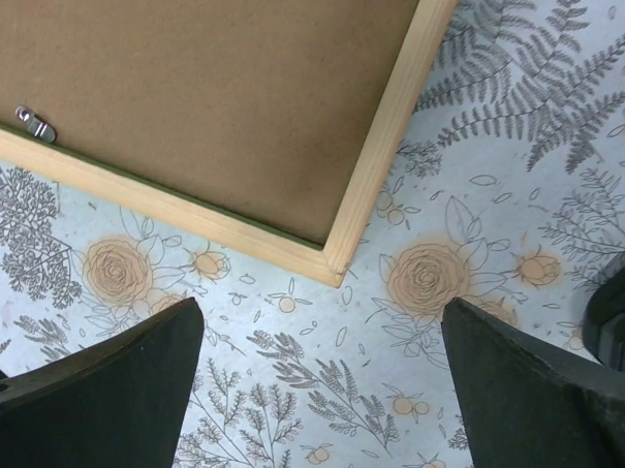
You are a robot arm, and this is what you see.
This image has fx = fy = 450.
### Is the metal clip to the gripper's left or to its right?
left

### How far past the fingertips, in the pointing direction, is the metal clip, in cm? Round it. Say it as you would aloud.
eleven centimetres

